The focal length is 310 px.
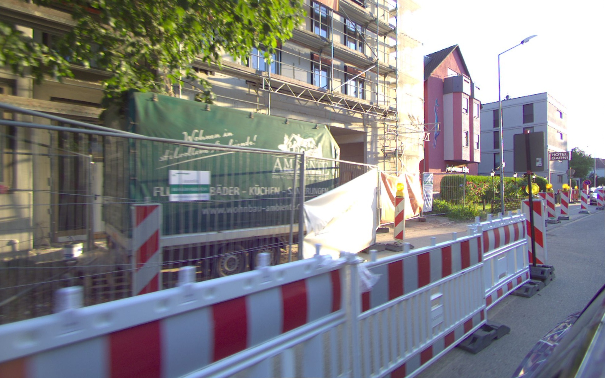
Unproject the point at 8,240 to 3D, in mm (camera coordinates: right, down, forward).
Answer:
(-6766, 1232, 7291)

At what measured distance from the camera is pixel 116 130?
9.32 feet

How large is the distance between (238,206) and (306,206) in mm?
1016

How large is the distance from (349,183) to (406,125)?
11.4 m

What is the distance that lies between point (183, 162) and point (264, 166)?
4.28 feet

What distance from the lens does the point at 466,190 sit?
59.2 feet

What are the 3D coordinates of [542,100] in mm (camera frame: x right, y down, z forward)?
(30637, -10261, 39308)

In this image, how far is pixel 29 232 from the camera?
7541 mm

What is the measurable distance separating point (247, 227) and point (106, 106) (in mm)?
2504

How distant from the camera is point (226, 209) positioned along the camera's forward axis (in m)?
4.69

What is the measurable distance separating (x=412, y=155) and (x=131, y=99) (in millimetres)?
15564

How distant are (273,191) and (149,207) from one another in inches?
83.1

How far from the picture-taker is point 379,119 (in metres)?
16.7

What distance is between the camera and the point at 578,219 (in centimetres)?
1373

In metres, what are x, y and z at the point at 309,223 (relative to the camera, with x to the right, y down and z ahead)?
(0.17, 0.55, 4.66)

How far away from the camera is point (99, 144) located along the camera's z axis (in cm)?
272

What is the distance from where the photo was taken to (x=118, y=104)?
13.1 ft

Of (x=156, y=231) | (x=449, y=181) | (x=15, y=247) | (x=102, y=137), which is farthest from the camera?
(x=449, y=181)

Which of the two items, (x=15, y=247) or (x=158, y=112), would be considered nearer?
(x=158, y=112)

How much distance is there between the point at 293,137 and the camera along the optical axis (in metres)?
5.49

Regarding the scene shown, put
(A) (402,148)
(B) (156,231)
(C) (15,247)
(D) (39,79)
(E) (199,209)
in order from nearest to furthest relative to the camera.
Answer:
(B) (156,231) < (E) (199,209) < (D) (39,79) < (C) (15,247) < (A) (402,148)

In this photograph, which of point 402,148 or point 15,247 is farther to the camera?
point 402,148

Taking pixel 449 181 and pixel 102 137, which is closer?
pixel 102 137
